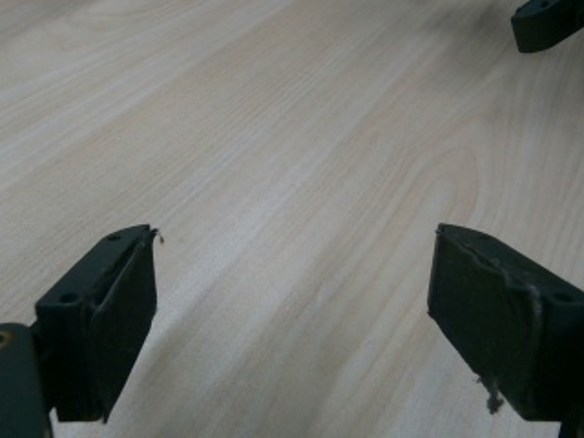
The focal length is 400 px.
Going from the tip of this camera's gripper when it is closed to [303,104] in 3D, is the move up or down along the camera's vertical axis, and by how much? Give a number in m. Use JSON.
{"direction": "up", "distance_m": 0.061}

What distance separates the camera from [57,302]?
0.059 m

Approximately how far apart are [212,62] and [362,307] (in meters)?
0.137

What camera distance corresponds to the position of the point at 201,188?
148 millimetres

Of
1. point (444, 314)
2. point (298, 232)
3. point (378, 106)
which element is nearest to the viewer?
point (444, 314)

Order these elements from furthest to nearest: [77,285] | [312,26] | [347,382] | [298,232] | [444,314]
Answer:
[312,26] > [298,232] > [347,382] > [444,314] > [77,285]

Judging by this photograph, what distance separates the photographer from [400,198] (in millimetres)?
164

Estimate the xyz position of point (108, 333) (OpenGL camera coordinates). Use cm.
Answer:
(-3.1, -1.9, -6.5)

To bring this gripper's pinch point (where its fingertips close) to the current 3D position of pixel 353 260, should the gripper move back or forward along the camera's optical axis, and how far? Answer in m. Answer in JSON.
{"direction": "forward", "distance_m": 0.029}

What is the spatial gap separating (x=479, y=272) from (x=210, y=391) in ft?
0.248

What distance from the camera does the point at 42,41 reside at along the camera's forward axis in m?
0.181

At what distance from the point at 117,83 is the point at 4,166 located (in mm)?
62

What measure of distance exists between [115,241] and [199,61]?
0.139 metres

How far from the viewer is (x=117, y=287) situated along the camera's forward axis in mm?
69

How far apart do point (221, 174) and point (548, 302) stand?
4.54 inches

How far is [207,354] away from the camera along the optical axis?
115 millimetres

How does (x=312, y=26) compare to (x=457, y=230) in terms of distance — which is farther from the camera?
(x=312, y=26)

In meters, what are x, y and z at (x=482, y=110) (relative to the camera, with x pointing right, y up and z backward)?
(0.096, 0.055, -0.208)

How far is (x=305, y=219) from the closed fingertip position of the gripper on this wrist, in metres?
0.036

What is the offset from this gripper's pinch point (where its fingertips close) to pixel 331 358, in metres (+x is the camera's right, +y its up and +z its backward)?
(0.011, -0.035, -0.007)

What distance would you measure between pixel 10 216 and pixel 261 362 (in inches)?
3.85

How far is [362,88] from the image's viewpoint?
20.1 centimetres

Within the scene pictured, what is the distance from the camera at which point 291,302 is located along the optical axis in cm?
12.9

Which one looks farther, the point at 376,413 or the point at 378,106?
the point at 378,106

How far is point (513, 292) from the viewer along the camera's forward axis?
72mm

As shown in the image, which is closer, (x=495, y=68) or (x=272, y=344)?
(x=272, y=344)

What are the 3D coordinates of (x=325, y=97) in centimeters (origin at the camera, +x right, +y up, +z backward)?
(1.6, 5.8, -19.2)
